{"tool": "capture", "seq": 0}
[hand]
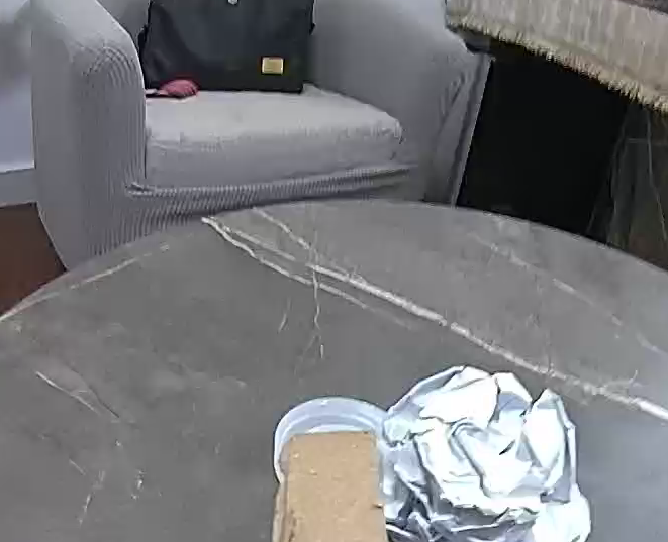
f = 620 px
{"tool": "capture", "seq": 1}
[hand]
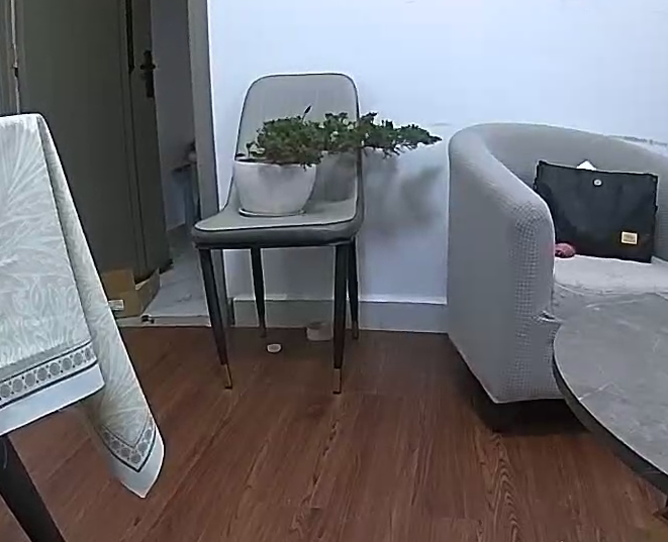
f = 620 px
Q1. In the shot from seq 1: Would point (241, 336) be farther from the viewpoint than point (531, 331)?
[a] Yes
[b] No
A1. a

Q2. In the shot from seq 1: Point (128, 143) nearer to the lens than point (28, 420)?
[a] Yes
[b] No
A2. b

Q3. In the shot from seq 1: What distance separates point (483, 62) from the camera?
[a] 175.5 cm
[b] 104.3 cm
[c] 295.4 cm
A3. a

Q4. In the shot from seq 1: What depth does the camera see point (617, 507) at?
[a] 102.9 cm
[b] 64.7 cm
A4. a

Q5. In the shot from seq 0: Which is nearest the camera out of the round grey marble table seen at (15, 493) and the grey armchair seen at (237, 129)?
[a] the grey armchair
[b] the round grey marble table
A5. b

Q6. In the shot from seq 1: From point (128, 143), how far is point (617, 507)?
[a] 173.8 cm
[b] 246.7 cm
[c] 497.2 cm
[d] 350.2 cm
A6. b

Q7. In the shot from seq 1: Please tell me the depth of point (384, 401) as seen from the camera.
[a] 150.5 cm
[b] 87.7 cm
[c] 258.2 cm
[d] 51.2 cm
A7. a

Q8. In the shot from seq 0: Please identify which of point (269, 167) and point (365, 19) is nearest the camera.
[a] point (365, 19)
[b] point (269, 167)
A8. b

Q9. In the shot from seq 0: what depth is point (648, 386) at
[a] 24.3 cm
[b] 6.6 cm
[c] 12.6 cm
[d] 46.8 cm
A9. a

